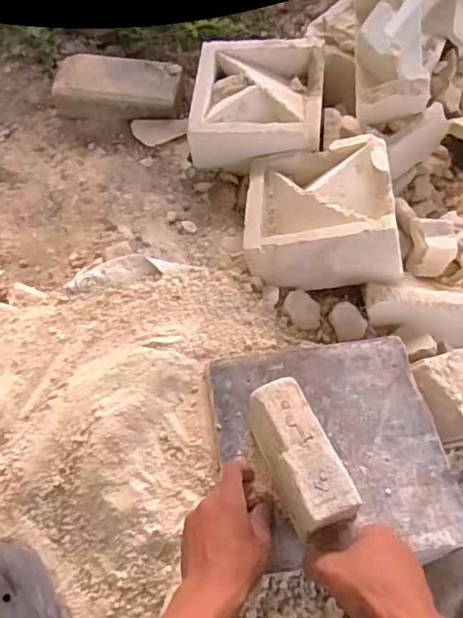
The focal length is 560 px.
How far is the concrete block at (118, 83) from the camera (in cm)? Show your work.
Edges: (52, 84), (183, 93)
Actual size ≈ 22.7 cm
Size in the image = √((183 − 52)² + (93 − 84)²) = 131 px
Depth = focal length × actual size / size in the image = 560 × 22.7 / 131 = 97.0 cm
